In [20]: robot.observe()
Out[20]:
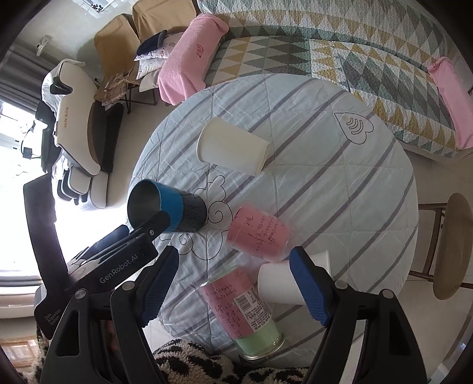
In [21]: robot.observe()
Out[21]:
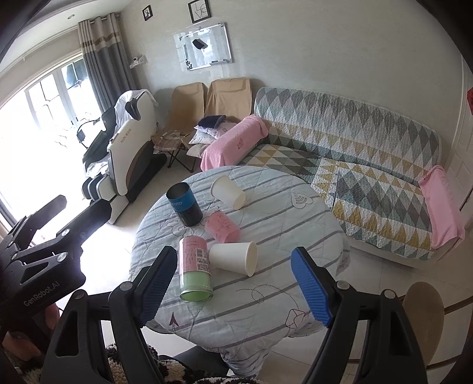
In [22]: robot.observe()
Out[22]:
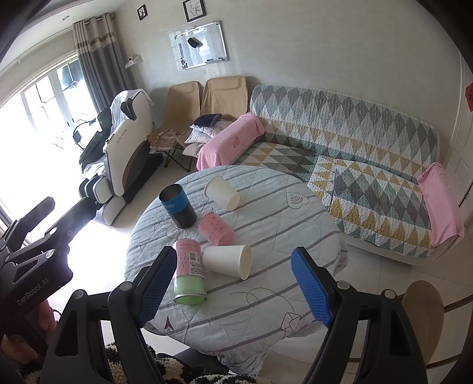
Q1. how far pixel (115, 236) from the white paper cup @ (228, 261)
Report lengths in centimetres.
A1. roughly 159.3 centimetres

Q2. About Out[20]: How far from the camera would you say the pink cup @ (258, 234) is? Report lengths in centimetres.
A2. roughly 20.3 centimetres

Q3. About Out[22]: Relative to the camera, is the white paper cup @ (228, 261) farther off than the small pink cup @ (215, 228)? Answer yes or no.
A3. no

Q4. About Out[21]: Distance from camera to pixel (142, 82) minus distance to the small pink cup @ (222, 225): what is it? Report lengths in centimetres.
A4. roughly 159.8 centimetres

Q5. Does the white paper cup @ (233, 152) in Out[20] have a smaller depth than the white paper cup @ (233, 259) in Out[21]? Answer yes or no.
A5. yes

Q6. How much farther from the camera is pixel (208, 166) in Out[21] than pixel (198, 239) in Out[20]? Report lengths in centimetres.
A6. 87.1 centimetres

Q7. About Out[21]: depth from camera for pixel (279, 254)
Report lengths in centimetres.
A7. roughly 38.8 centimetres

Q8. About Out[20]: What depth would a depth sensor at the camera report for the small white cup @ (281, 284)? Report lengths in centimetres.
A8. roughly 18.7 centimetres

